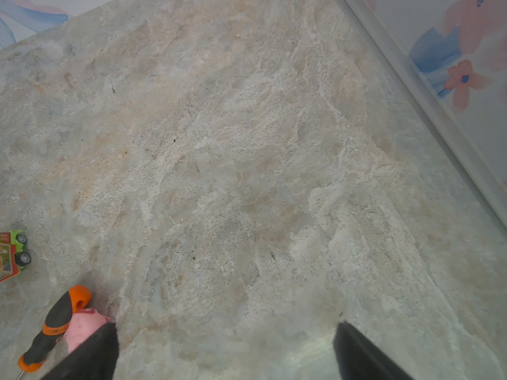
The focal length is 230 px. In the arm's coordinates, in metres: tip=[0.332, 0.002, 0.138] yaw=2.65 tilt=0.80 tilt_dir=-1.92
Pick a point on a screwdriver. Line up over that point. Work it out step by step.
Screwdriver: at (74, 300)
Where the gripper would land: (244, 307)
Offset right in the image ~ -0.155 m
Offset up in the image ~ 0.006 m
Image right, in the arm's axes = (cos(yaw), sin(yaw)) = (cos(2.65), sin(2.65)) = (-0.882, 0.472)
Image up, in the arm's axes = (-sin(yaw), cos(yaw)) = (-0.472, -0.882)
Move = offset right * image right + offset up * image up = -0.155 * (-0.882, 0.472) + 0.006 * (-0.472, -0.882) = (0.134, -0.078) m
Target = tip + move = (0.332, 0.002) + (0.134, -0.078) = (0.466, -0.076) m
Distance to move = sqrt(0.134**2 + (-0.078)**2) = 0.155 m
Lined up before the move (within 0.02 m)? 0.155 >= 0.02, so no
